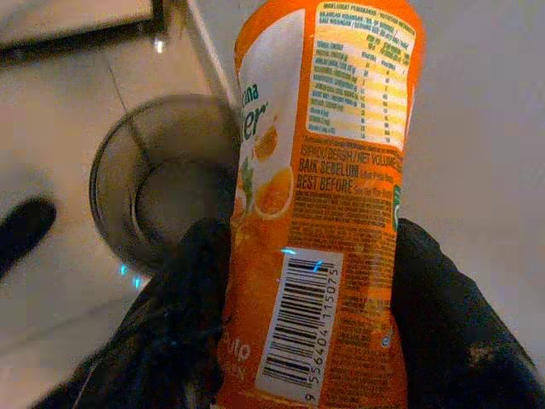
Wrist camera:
From the viewpoint of this photo, the surface at (201, 84) is 691 mm away.
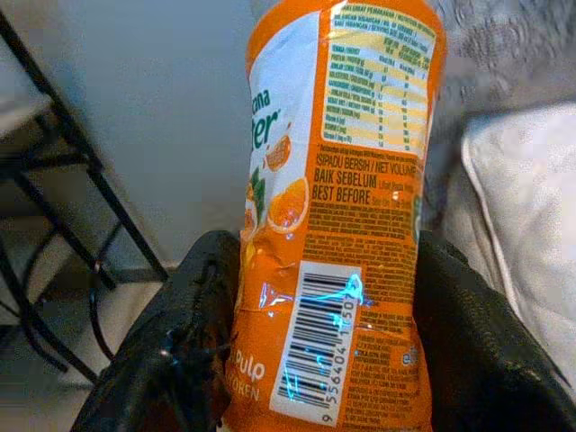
From the viewpoint of this photo, the surface at (363, 198) is 70 mm away.
